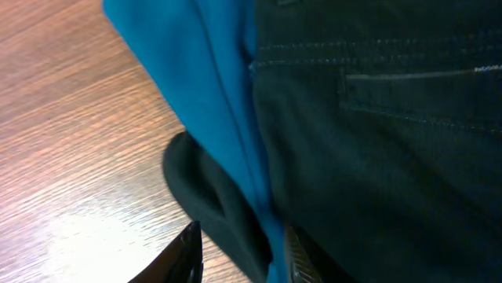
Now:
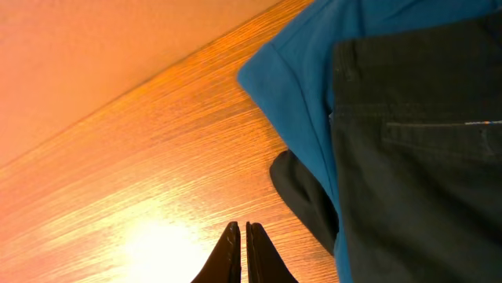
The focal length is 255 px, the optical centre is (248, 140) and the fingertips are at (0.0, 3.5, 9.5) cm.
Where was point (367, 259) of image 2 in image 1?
out of view
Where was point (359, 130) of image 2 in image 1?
[301, 89]
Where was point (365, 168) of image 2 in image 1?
[315, 157]
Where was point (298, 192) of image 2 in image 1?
[206, 200]
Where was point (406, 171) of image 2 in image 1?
[385, 159]
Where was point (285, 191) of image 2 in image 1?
[187, 198]
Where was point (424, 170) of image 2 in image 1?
[415, 154]
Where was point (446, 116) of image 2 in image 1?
[443, 59]
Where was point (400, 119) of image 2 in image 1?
[368, 68]
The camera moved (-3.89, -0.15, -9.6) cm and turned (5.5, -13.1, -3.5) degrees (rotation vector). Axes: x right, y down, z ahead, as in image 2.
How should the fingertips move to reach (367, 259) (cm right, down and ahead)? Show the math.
Same point in image 1: out of view, so can't triangulate
Depth by eye ~ 17.9 cm
Right of the camera ~ 8.5 cm
Down from the camera ~ 8.4 cm
From the fingertips = (right, down, depth) - fingertips = (8.5, 8.4, 17.9) - (0.0, 3.5, 9.5) = (8.5, 4.9, 8.4) cm
Between the fingers? no
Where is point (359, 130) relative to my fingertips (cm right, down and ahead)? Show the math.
Same point in image 1: (301, 89)
Lens distortion: small
Corrected for the turn = (301, 89) rotated by (-5.5, 13.1, 3.5) degrees = (367, 117)
Parallax in y = 117 - 130 = -13 px
Pixels from centre = 117 - 140 = -23 px
Depth = (focal length * move down - pixels from centre * move ahead) / parallax = (255 * (-0.15) - (-23) * (-9.6)) / (-13) = (-38.25 - 220.8) / (-13) = -259.05 / (-13) = 19.9 cm
Right of the camera = (x - centre x) * depth / focal length = (359 - 248) * 19.9 / 255 = 8.7 cm
Down from the camera = (y - centre y) * depth / focal length = (130 - 140) * 19.9 / 255 = -0.8 cm
From the fingertips = (right, down, depth) - fingertips = (8.7, -0.8, 19.9) - (0.0, 3.5, 9.5) = (8.7, -4.3, 10.4) cm
Between the fingers? no
